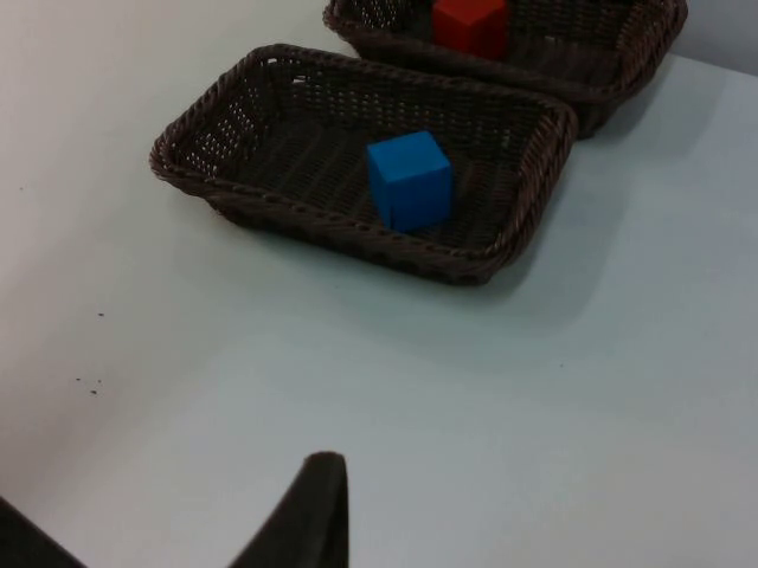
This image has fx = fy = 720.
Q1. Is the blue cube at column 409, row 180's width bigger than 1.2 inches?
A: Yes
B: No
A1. A: Yes

